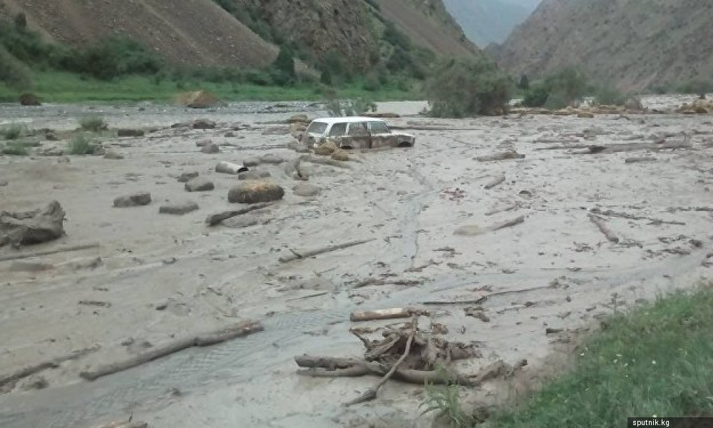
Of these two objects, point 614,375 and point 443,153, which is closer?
point 614,375

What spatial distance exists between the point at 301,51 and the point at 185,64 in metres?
21.2

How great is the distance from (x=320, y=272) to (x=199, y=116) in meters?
29.8

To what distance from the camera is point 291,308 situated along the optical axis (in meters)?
7.78

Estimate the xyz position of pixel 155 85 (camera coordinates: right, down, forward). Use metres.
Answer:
(-14.22, -9.03, 52.78)

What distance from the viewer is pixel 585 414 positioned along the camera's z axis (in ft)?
13.7

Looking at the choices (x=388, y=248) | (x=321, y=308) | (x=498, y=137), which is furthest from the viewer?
(x=498, y=137)

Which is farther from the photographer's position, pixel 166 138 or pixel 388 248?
pixel 166 138

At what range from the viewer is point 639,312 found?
6.28 m

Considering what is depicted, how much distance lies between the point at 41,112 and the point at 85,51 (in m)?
18.7

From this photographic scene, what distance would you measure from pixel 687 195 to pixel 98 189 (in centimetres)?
1088

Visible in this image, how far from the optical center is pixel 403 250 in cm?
1012

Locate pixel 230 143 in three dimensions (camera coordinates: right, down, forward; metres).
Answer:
(-4.07, -2.29, 24.19)

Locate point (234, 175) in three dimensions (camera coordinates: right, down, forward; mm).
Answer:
(-2591, -813, 15938)

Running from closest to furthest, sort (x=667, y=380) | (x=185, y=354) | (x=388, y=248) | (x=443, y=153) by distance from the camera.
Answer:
(x=667, y=380)
(x=185, y=354)
(x=388, y=248)
(x=443, y=153)

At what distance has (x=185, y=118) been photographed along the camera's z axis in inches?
1406

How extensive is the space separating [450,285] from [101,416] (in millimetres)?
4305

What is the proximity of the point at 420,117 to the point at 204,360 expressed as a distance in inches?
1346

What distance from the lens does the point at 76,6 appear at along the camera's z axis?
57.6 meters

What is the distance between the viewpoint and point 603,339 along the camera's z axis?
5.82 metres

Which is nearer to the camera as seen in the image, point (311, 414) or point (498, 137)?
point (311, 414)

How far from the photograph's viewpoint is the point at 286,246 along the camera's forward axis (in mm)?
10227

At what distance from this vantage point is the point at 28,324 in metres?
7.07
